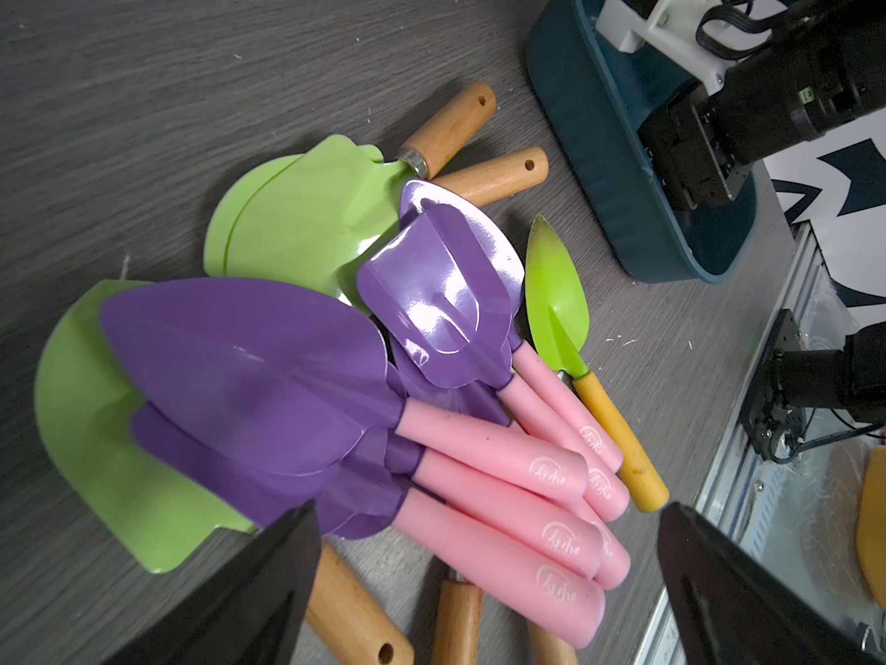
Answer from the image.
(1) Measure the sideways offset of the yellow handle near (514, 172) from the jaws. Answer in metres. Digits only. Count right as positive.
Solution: 0.020
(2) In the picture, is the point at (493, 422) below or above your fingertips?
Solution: above
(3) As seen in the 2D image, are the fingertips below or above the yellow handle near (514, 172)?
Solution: below
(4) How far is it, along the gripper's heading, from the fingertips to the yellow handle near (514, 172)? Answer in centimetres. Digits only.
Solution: 17.4
